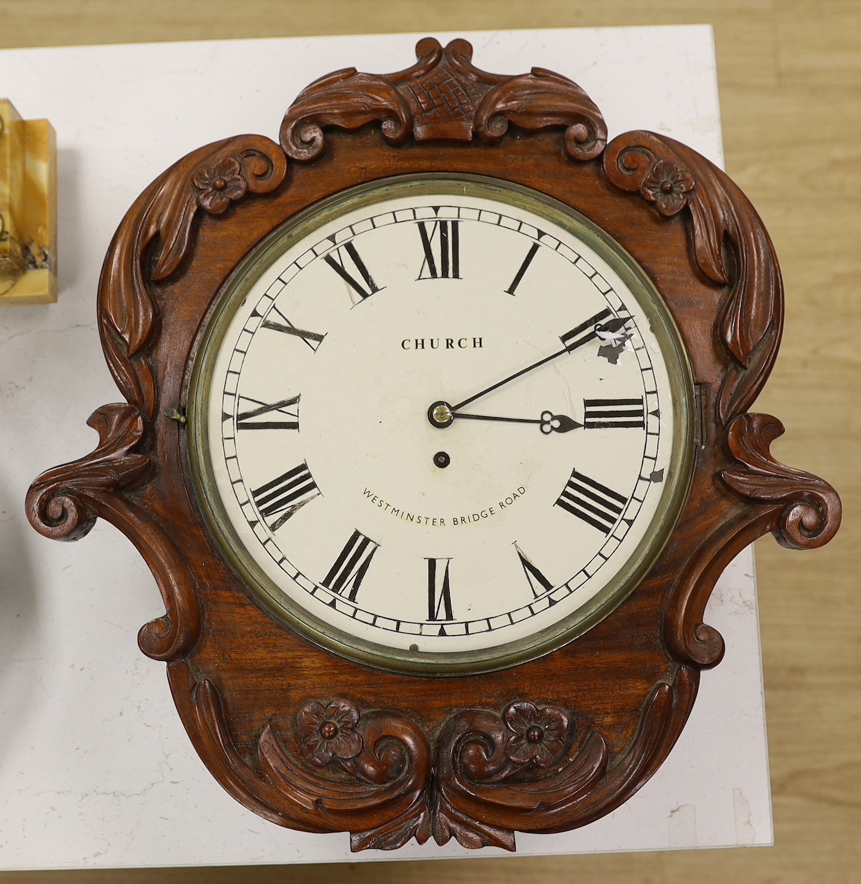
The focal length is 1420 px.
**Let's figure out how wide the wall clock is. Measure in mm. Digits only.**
540

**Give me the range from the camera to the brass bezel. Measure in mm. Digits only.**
946

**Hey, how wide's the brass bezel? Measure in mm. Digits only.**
340

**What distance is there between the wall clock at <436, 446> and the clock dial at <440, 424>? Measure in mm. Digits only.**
15

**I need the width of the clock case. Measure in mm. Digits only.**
535

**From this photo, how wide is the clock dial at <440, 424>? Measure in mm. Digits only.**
329

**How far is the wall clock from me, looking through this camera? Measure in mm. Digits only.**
963

